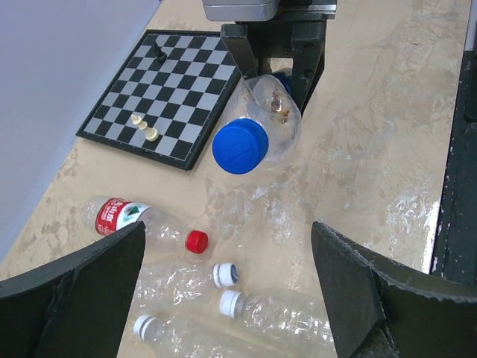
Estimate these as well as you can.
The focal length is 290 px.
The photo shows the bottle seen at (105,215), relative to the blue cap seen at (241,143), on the left.
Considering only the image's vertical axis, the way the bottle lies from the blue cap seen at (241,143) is down.
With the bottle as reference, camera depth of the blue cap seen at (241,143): closer.
